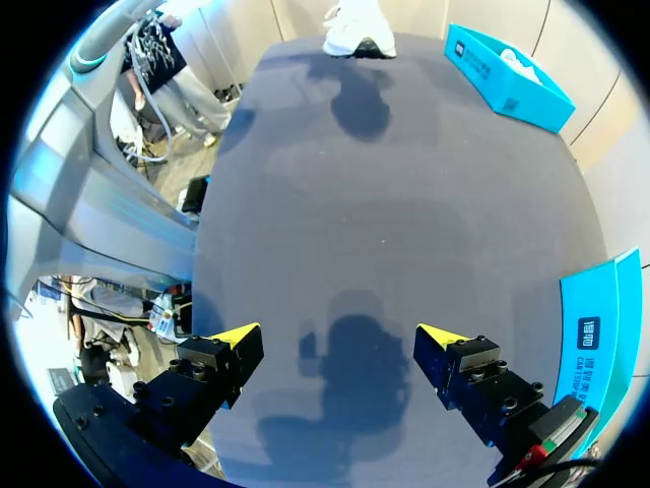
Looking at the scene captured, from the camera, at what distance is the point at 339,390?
23.4 centimetres

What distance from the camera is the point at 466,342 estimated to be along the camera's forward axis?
71 mm

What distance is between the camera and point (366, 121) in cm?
34.4

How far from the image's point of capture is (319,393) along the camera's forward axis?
0.234 meters

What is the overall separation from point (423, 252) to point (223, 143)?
17.30 inches

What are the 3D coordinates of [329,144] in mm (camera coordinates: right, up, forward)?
(-17, 180, 335)

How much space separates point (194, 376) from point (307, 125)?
412 mm

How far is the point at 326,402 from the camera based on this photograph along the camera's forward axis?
23.0 cm

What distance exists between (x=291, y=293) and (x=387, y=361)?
0.153 m

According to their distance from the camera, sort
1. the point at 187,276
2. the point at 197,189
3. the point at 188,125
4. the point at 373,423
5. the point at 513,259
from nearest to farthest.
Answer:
the point at 373,423
the point at 513,259
the point at 187,276
the point at 197,189
the point at 188,125

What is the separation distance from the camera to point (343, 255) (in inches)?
11.06

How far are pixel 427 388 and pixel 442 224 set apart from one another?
0.230 metres

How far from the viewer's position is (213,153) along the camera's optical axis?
4.613ft

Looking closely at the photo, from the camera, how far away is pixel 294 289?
27.5 centimetres

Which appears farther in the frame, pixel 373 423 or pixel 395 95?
pixel 395 95

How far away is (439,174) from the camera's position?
0.301m

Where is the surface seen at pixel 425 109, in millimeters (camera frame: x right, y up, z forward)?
(176, 290, 346)

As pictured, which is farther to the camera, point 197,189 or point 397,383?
point 197,189

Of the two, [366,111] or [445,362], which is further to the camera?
[366,111]

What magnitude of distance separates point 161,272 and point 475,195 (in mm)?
842

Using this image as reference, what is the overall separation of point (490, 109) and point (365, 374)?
618 mm

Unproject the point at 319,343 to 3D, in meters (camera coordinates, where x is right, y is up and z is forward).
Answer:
(-0.026, -0.118, 0.254)

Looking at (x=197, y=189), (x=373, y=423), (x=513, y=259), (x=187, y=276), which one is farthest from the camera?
(x=197, y=189)
